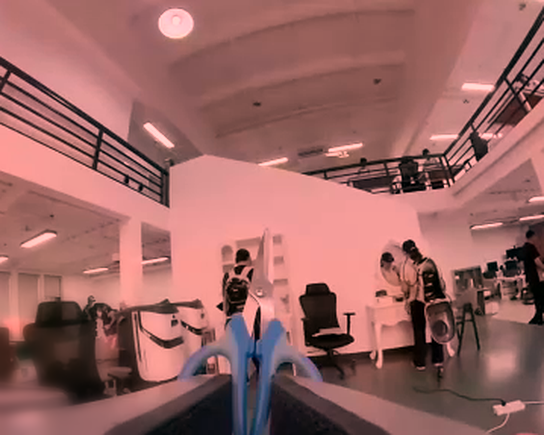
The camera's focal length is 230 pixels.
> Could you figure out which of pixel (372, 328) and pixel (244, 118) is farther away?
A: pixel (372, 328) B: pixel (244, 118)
B
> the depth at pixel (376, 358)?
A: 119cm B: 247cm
B
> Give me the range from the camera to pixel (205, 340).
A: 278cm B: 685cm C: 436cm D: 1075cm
A
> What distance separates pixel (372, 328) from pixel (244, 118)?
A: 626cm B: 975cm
A
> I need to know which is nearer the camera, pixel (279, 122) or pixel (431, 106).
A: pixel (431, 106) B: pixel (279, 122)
A
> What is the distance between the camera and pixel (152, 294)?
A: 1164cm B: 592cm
B
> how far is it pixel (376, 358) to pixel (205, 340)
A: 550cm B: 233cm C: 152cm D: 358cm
B
